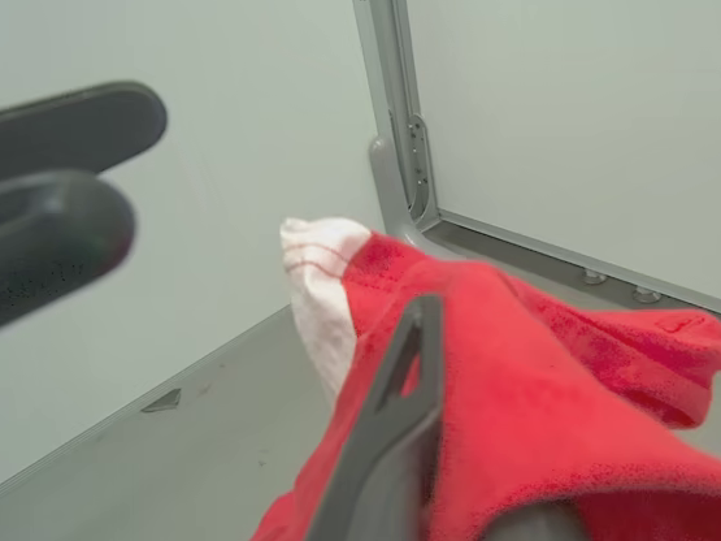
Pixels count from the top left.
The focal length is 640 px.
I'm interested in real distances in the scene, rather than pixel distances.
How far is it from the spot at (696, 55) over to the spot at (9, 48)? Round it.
~69 cm

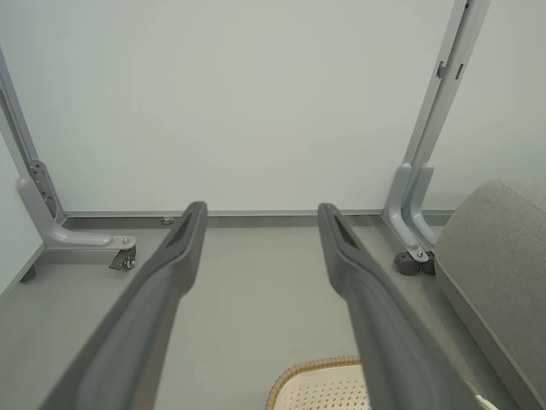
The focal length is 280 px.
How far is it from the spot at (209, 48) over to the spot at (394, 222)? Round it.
~69 cm

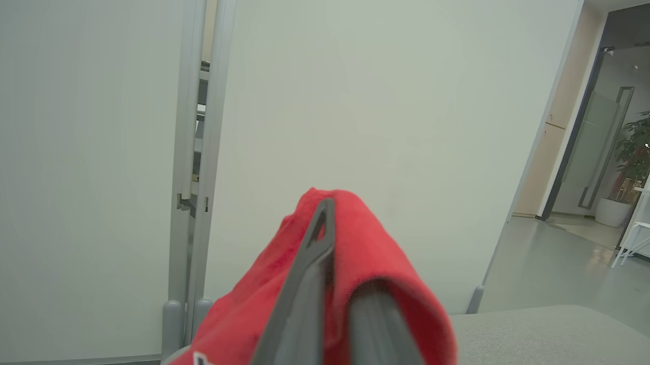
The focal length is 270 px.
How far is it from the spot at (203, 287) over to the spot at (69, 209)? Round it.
~33 cm

